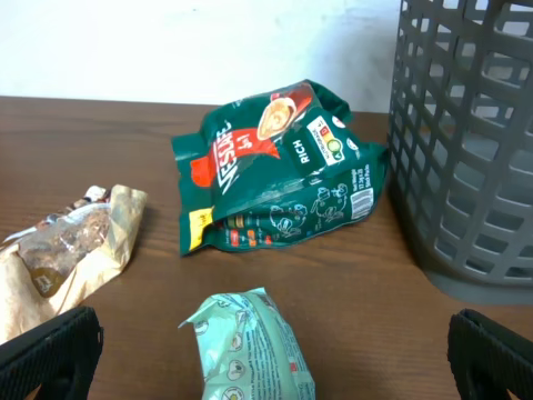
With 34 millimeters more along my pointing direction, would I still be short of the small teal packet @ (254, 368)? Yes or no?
yes

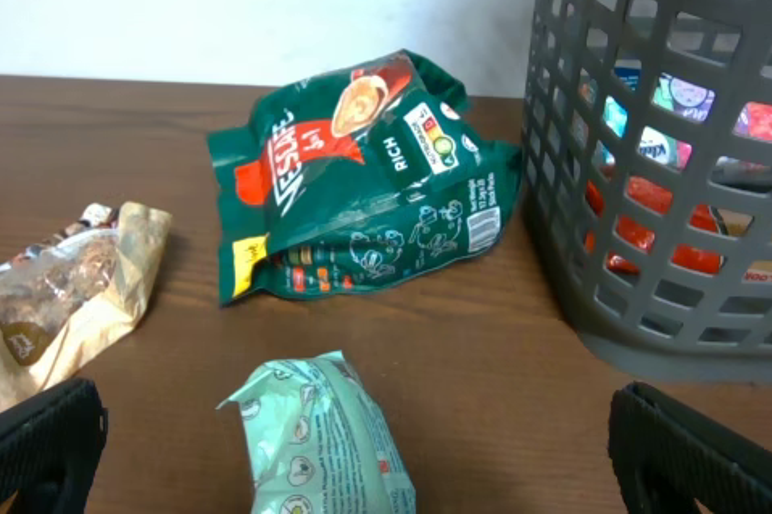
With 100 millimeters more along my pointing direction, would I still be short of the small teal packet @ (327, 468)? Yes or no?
no

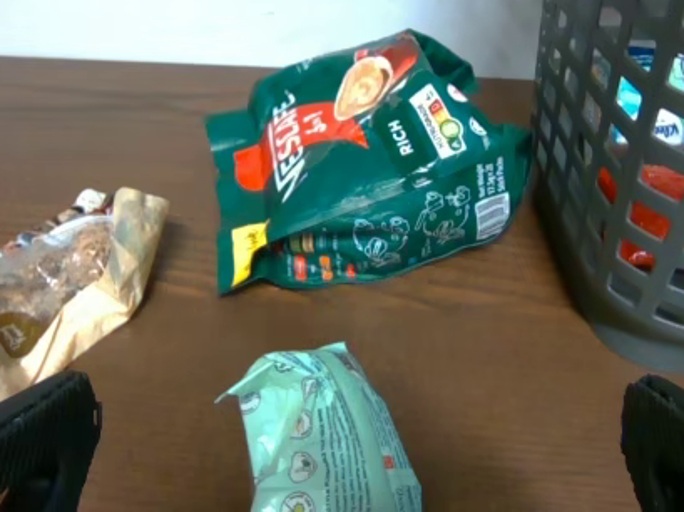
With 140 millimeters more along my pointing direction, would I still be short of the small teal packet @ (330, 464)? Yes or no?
no

